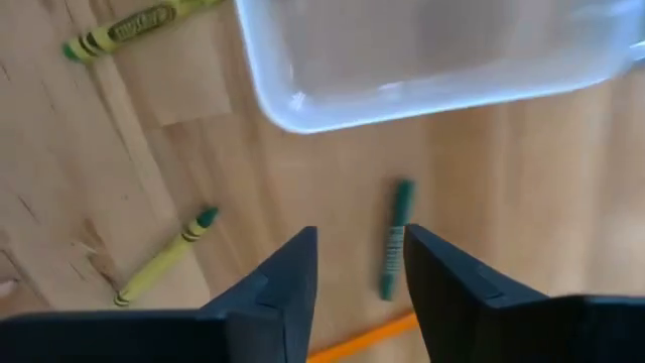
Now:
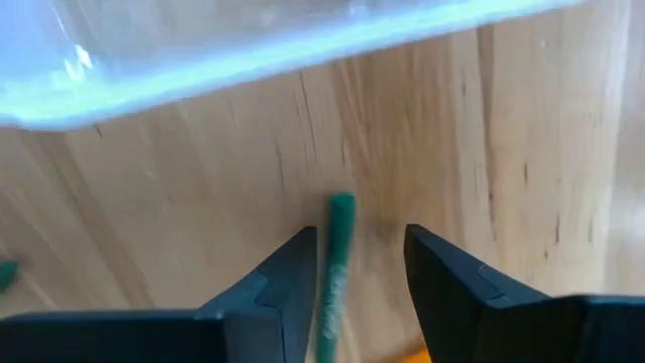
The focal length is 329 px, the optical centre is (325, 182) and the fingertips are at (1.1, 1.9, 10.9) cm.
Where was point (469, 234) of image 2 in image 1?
[498, 226]
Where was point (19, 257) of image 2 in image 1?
[217, 207]
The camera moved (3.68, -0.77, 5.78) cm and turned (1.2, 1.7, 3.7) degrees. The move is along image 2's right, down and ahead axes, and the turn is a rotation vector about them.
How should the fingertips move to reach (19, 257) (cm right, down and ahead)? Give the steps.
Same point in image 1: (217, 207)
Lens distortion: small
Corrected for the turn = (217, 207) rotated by (-1.2, -1.7, -3.7) degrees = (208, 222)
Disparity in x = 208 - 19 = 189 px
Pixels from centre = 208 - 325 = -117 px
Depth = (focal length × move right - pixels from centre × move ahead) / disparity = (329 × 3.68 - (-117) × 5.78) / 189 = (1210.72 - (-676.26)) / 189 = 1886.98 / 189 = 10.0 cm
Right of the camera = (x - centre x) × depth / focal length = (19 - 325) × 10.0 / 329 = -9.3 cm
Down from the camera = (y - centre y) × depth / focal length = (257 - 182) × 10.0 / 329 = 2.3 cm
From the fingertips = (right, down, depth) - fingertips = (-9.3, 2.3, 10.0) - (1.1, 1.9, 10.9) = (-10.4, 0.4, -0.9) cm
Between the fingers? no
